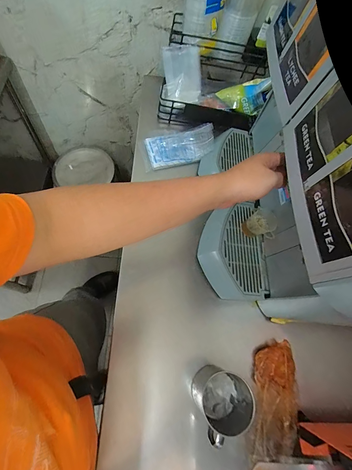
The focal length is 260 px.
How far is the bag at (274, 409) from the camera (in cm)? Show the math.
Opposite edges: (277, 340), (273, 462)
Real size ≈ 24.2 cm
Apparent size = √((277 − 273)² + (462 − 340)²) = 122 px
Depth = focal length × real size / apparent size = 260 × 24.2 / 122 = 51.6 cm
